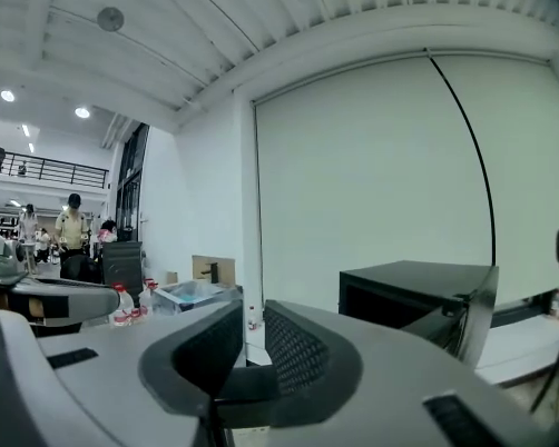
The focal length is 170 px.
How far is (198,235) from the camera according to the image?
5.164ft

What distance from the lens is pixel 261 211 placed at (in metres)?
1.49

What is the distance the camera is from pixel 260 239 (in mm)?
1472

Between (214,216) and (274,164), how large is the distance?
0.73 m

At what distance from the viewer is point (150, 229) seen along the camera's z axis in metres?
2.15

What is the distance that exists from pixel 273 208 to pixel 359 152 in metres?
0.80

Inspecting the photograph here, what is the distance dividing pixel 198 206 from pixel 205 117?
109.9 centimetres

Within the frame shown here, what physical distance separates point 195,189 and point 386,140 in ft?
5.86

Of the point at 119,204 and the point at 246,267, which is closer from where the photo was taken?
the point at 246,267

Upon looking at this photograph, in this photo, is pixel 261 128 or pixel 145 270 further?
pixel 145 270

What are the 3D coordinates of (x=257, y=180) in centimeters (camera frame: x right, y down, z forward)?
(-19.7, -40.1, 152.8)

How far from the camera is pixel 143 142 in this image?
347.7 centimetres

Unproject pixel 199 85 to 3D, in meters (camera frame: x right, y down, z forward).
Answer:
(-0.906, -1.686, 1.530)

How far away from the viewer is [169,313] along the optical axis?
2.844ft

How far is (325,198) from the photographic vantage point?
4.062ft

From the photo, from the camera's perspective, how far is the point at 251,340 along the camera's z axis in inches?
48.57

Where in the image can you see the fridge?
(413, 286)

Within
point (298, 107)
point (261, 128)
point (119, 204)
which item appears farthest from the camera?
point (119, 204)
